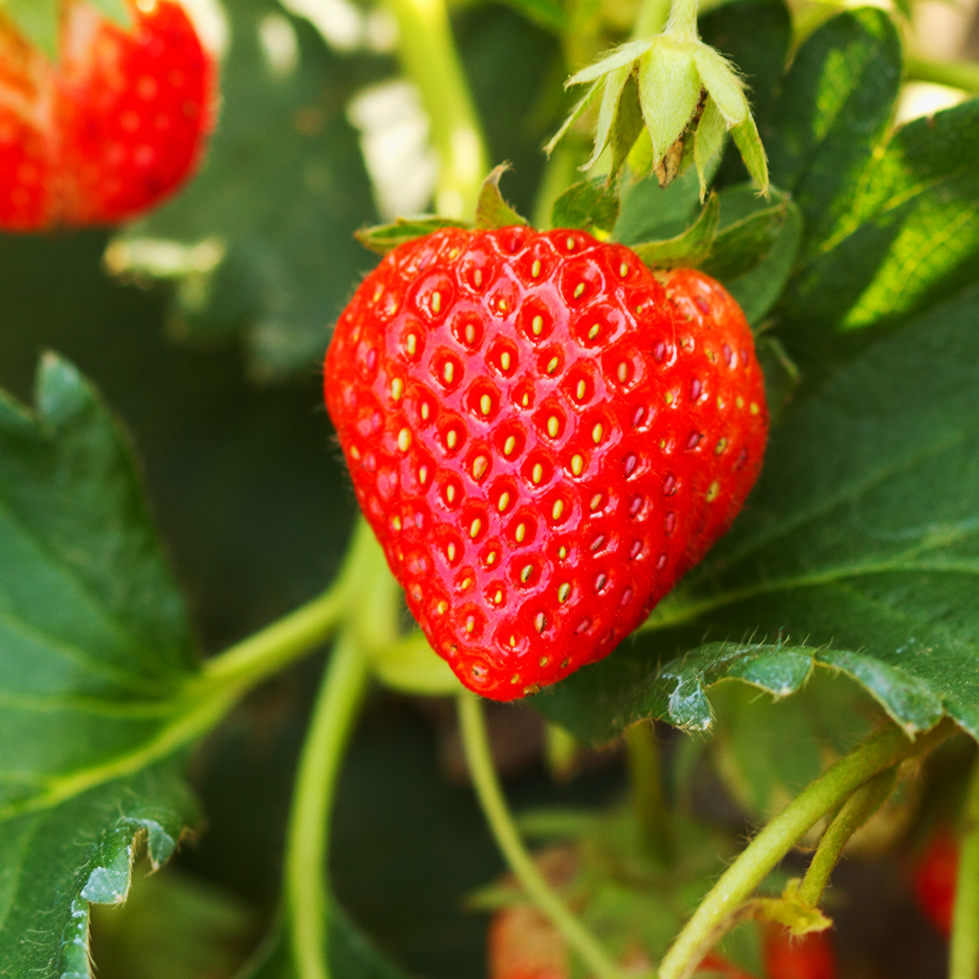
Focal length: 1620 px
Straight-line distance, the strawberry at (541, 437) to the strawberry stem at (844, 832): 3.5cm.
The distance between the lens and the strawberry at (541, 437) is 12.0cm.
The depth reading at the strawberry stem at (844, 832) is 11.3cm.
